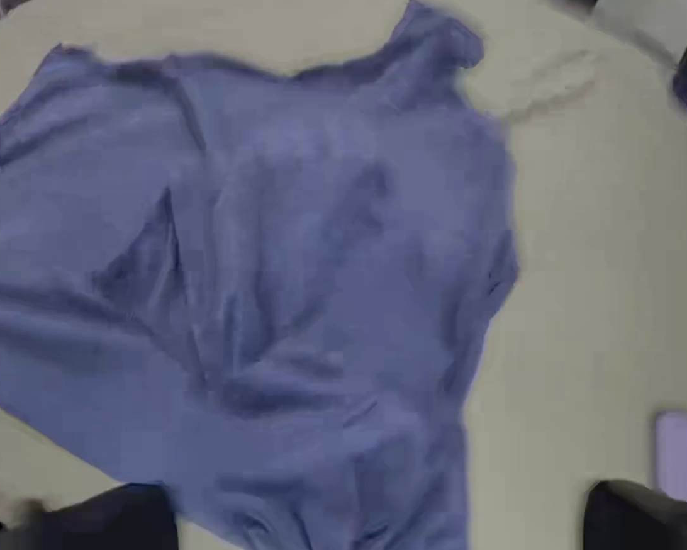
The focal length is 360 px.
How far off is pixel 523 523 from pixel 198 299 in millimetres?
214

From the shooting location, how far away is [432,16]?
1.235 feet

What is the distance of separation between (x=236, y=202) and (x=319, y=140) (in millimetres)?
79

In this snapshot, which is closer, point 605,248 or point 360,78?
point 605,248

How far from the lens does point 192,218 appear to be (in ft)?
0.691

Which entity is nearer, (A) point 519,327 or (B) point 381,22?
(A) point 519,327

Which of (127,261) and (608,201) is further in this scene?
(608,201)

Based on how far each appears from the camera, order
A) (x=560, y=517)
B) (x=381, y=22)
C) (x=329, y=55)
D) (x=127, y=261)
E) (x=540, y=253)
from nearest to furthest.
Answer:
1. (x=560, y=517)
2. (x=127, y=261)
3. (x=540, y=253)
4. (x=329, y=55)
5. (x=381, y=22)

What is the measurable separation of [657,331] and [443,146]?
23.2 cm

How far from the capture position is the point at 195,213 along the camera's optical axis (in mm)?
212

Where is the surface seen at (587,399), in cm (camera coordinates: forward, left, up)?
(17.7, -15.1, -7.5)

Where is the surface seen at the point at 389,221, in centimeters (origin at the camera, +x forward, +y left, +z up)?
(22.7, -2.9, 3.5)

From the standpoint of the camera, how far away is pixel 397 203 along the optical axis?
234mm

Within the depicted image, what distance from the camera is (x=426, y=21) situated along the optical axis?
36.4 centimetres

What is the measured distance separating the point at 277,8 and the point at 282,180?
34.1 cm

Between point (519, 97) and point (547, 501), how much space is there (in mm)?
387

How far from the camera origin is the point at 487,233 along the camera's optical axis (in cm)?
23.0

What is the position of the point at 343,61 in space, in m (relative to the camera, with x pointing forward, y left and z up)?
(0.322, 0.005, 0.215)

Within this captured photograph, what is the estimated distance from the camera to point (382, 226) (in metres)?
0.224

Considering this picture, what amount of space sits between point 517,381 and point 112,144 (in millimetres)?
334

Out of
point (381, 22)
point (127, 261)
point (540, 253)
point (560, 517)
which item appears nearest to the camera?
point (560, 517)

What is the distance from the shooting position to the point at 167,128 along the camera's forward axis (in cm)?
24.9

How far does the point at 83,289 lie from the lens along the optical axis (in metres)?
0.178
